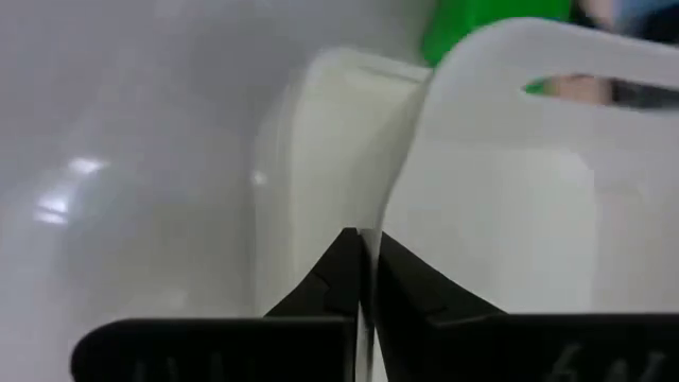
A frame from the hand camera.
(1) From the camera's point of view, is pixel (x=184, y=304) more than 30 centimetres away? Answer yes or no.
Solution: no
(2) Is pixel (x=552, y=243) more in the foreground than pixel (x=171, y=204)? Answer yes or no.
Solution: yes
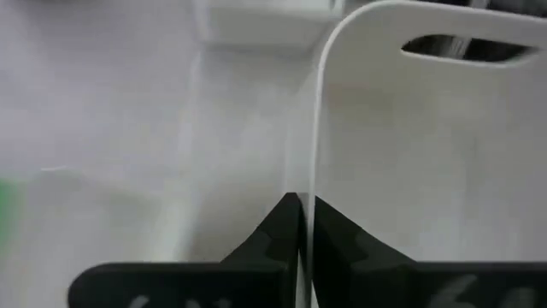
(3) From the camera's point of view, is pixel (x=218, y=77) more than 50 centimetres away? Answer yes or no.
Solution: no
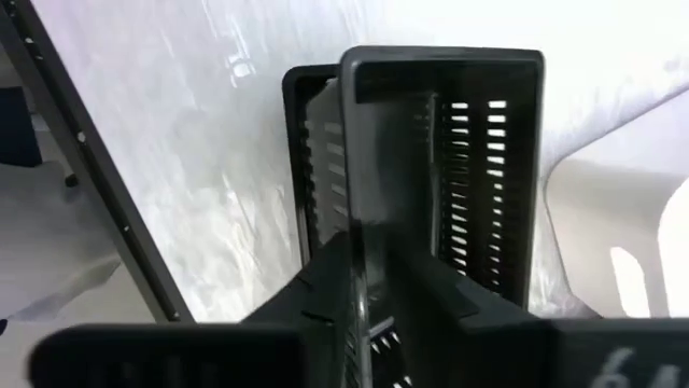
(4) From the camera's point of view, is pixel (x=656, y=93) more than 34 centimetres away? Answer yes or no.
Solution: no
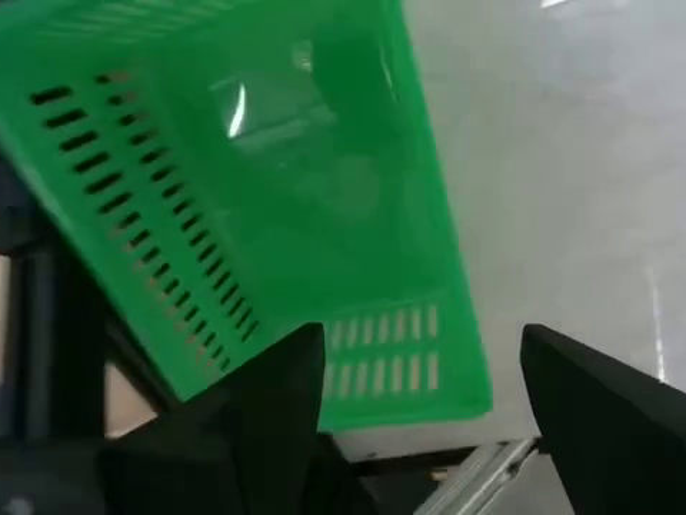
(5) From the camera's point of view, is pixel (x=536, y=299) more than 10 centimetres away? Answer yes or no.
Solution: yes
